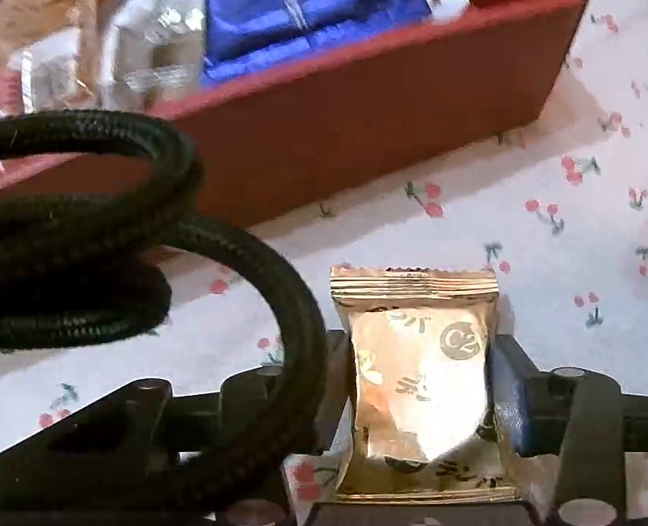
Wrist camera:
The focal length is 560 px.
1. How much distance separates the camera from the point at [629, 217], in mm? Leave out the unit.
201
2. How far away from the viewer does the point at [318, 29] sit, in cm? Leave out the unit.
19.1
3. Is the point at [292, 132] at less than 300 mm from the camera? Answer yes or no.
yes
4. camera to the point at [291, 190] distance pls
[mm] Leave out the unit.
203
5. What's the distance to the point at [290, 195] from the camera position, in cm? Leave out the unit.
20.5
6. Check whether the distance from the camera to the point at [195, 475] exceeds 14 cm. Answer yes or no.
no
